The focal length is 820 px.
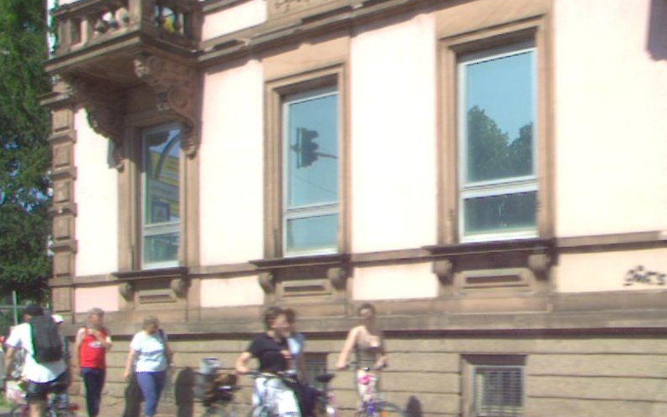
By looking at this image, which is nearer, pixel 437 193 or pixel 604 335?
pixel 604 335

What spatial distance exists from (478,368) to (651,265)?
252 cm

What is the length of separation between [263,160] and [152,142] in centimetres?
295

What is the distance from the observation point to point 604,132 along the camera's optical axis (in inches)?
350

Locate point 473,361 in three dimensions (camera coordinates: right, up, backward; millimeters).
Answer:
(1681, -1768, -9734)

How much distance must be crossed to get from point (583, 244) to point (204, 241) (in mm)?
6431

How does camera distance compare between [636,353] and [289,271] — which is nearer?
[636,353]

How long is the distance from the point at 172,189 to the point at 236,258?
5.55 m

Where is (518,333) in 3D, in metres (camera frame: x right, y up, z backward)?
(2.12, -1.37, -9.23)

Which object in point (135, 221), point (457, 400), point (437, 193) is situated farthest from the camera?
point (135, 221)

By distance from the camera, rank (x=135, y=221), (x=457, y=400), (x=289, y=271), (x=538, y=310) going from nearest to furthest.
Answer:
(x=538, y=310) < (x=457, y=400) < (x=289, y=271) < (x=135, y=221)

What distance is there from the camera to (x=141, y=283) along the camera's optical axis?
1413 cm

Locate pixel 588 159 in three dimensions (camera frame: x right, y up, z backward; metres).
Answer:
(2.84, 0.54, -8.96)

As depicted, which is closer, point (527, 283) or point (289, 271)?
point (527, 283)

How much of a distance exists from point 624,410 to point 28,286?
52.5ft

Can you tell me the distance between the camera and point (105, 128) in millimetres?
14393

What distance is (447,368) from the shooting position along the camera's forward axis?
982cm

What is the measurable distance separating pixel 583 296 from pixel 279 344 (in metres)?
3.35

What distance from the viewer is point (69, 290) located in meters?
15.4

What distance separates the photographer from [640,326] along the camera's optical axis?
817 centimetres

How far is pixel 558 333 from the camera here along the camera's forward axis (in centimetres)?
886

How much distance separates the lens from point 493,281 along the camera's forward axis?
960 centimetres

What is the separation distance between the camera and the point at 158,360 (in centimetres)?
1248
